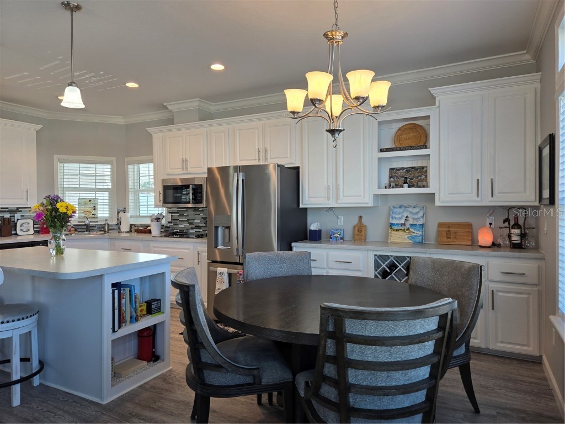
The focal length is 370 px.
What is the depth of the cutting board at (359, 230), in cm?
430.6
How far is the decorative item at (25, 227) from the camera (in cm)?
528.8
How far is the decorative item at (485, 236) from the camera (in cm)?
358.4
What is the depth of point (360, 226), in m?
4.293
